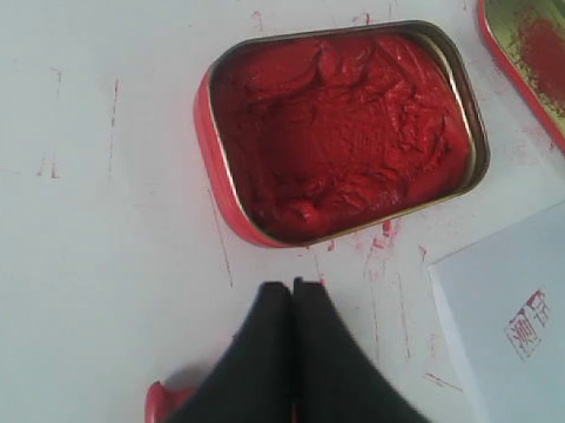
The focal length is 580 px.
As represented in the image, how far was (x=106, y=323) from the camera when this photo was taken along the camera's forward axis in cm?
20.0

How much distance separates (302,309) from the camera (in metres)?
0.102

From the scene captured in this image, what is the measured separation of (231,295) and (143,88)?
3.38 inches

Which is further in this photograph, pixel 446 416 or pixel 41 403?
pixel 446 416

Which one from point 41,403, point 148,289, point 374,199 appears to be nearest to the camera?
point 41,403

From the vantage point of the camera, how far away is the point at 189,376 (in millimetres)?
210

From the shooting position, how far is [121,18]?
22.0 cm

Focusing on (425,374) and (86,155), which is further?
(425,374)

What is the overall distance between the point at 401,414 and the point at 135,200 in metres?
0.156

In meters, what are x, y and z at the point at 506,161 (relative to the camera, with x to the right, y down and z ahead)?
(0.117, -0.026, 0.301)

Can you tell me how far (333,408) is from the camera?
0.246ft

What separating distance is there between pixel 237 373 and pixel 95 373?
0.129 m

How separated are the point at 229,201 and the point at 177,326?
48 millimetres

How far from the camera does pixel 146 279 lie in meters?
0.208

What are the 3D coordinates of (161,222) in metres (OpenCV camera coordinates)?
(-0.045, 0.004, 0.214)

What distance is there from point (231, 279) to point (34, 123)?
9.0cm

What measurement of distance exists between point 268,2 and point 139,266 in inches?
5.02

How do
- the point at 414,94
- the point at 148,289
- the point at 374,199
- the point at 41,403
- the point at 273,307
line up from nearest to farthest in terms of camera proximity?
the point at 273,307
the point at 41,403
the point at 148,289
the point at 374,199
the point at 414,94

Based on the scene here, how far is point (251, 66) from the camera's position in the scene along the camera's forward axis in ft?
0.727

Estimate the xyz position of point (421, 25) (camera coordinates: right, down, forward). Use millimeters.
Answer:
(63, -85, 259)

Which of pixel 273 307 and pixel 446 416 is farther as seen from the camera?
pixel 446 416

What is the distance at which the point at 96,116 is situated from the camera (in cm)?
21.0

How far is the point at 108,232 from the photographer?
205 millimetres
